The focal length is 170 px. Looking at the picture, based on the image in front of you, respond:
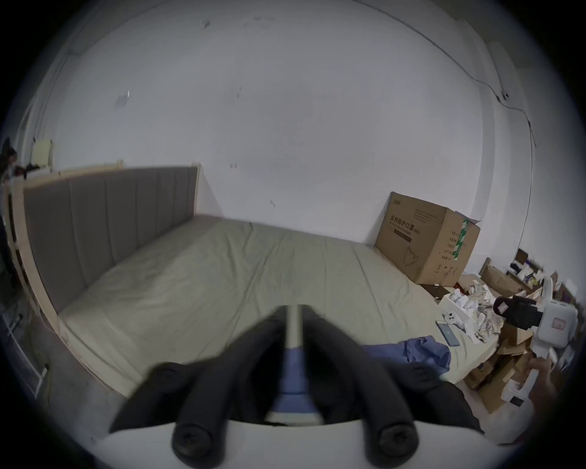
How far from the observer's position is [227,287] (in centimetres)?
53.0

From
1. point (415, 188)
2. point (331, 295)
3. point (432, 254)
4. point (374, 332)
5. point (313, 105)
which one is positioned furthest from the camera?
point (415, 188)

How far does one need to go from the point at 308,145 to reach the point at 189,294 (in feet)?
3.687

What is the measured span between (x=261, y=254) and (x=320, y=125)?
96.8 cm

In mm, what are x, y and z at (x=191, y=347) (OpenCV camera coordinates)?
(-227, 251, 292)

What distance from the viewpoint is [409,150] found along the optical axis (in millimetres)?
1142

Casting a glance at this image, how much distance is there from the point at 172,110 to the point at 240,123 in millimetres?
606

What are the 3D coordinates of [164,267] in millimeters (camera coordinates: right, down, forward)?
(-473, 119, 521)

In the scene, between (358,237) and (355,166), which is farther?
(358,237)

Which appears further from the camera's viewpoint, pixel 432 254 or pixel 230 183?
pixel 230 183

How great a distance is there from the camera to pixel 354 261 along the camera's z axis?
984 millimetres

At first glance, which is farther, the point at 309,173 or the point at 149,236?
the point at 309,173

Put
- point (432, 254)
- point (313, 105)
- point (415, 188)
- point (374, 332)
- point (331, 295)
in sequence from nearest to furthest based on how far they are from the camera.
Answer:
1. point (374, 332)
2. point (331, 295)
3. point (432, 254)
4. point (313, 105)
5. point (415, 188)

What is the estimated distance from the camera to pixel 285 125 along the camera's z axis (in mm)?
1048

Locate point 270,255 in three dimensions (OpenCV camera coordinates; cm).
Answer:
(-10.6, 9.8, 82.1)

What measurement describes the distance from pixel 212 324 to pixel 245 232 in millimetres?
695

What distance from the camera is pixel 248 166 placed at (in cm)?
113.0

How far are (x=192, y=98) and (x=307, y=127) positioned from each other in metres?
0.920

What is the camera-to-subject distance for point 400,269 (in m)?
1.039

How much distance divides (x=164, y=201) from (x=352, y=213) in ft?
4.162

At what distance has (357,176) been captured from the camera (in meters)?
1.208

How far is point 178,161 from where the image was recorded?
1050 mm

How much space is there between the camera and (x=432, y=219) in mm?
822
